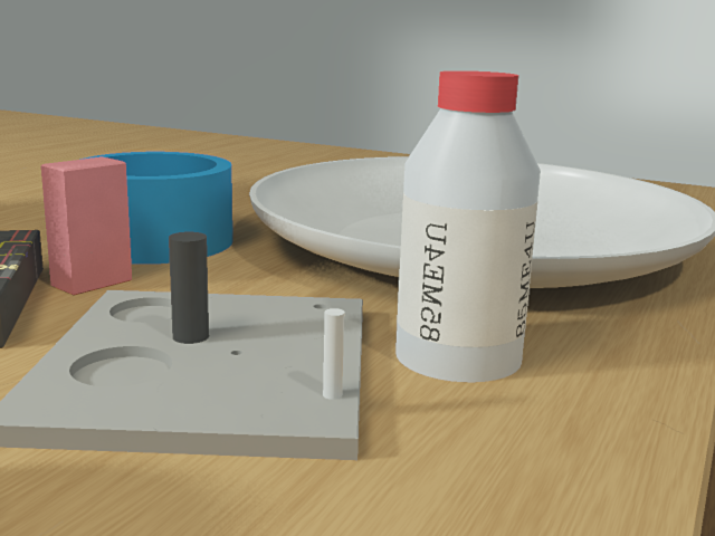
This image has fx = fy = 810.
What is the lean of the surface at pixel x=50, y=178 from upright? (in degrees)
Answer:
0
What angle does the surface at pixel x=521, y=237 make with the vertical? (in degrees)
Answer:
0
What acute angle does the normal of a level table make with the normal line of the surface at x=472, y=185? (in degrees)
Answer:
90
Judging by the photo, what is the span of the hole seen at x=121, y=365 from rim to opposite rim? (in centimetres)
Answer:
3.7
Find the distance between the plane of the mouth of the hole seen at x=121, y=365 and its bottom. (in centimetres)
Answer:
0.5
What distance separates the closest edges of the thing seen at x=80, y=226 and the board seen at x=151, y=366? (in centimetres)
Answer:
2.4
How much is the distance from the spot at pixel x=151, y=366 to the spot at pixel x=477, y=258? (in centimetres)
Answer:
13.2
